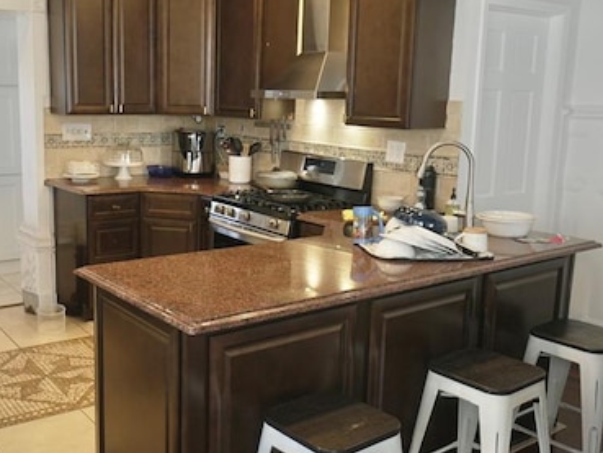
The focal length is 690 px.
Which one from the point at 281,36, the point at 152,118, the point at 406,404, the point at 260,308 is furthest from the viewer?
the point at 152,118

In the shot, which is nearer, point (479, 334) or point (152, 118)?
point (479, 334)

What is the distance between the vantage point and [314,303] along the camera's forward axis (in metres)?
2.12

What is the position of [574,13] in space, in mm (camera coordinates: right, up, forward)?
(1525, 1198, 4097)

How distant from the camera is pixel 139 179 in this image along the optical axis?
4941 mm

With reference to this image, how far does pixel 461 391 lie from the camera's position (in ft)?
7.90

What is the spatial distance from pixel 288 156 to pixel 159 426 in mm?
2844

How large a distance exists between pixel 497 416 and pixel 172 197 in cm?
274

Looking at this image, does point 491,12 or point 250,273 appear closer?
point 250,273

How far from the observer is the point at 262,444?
2.07 metres

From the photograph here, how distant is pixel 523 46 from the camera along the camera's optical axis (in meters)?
3.95

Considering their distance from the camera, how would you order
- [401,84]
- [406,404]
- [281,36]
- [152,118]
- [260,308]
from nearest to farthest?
[260,308] < [406,404] < [401,84] < [281,36] < [152,118]

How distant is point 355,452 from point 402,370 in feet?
2.21

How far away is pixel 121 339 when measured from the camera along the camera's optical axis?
7.37 ft

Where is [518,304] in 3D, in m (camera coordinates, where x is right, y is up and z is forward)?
(0.90, -0.33, 3.00)

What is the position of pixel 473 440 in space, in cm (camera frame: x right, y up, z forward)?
(69, -87, 291)

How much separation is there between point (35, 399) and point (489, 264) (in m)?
2.29

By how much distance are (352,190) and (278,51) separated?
1.02 m

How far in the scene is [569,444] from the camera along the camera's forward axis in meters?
3.27

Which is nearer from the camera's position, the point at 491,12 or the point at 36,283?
the point at 491,12

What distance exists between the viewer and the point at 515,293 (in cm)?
296

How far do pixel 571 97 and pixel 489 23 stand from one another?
0.82m

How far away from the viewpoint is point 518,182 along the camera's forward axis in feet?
13.5
